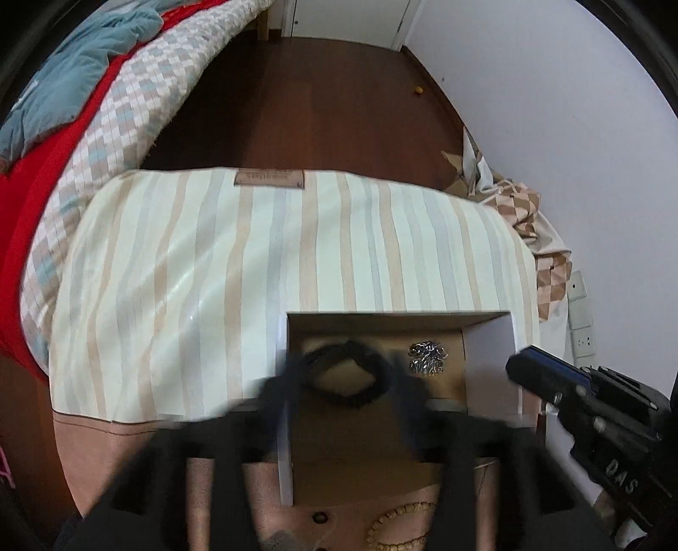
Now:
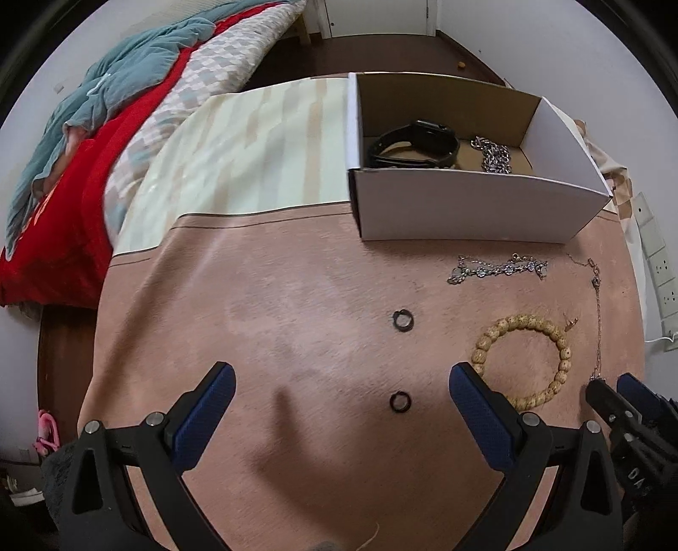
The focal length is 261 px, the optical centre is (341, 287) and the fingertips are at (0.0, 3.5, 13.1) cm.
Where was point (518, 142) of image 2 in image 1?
[461, 326]
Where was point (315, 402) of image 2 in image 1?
out of view
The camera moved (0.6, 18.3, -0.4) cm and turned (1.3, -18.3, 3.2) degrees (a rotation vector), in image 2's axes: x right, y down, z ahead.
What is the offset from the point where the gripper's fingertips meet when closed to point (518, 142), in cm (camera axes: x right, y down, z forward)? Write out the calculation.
Same point in image 1: (461, 326)
Lens distortion: too large to triangulate
Estimated depth ≈ 18.7 cm
Right of the camera ≈ 18.0 cm
Down from the camera ≈ -14.7 cm
From the fingertips = (right, down, depth) - fingertips = (18.0, -14.7, 18.7) - (0.0, 3.5, 13.1) = (18.0, -18.2, 5.6) cm
If I closed now, would that point be between the fingertips? no
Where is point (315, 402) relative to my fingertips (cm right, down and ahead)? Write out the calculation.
Same point in image 1: out of view, so can't triangulate
Estimated depth ≈ 14.6 cm
Right of the camera ≈ -1.6 cm
Down from the camera ≈ 7.0 cm
From the fingertips = (right, down, depth) - fingertips = (-1.6, 7.0, 14.6) - (0.0, 3.5, 13.1) = (-1.6, 3.5, 1.5) cm
If I closed now, would that point be between the fingertips? no
